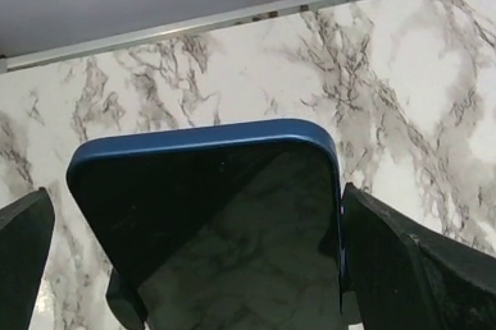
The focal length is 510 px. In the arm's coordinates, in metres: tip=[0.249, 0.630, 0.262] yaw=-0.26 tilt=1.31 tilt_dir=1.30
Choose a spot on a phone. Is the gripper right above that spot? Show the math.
Phone: pixel (214, 220)
Where the gripper would land: (195, 200)
Gap right in the picture ≈ 0.005 m
Gap up in the picture ≈ -0.009 m
Picture right, in the arm's axes = (cos(yaw), sin(yaw)) = (cos(-0.26), sin(-0.26)) = (0.966, -0.257)
Picture up, in the arm's axes = (-sin(yaw), cos(yaw)) = (0.257, 0.966)
Move = gap right × picture right + gap up × picture up = 0.005 × (0.966, -0.257) + (-0.009) × (0.257, 0.966) = (0.003, -0.010) m
New position = tip + move = (0.249, 0.630) + (0.003, -0.010) = (0.252, 0.620) m
Length of the move = √(0.003² + (-0.010)²) = 0.010 m
Lined up (within 0.02 m)? 0.010 < 0.02, so yes
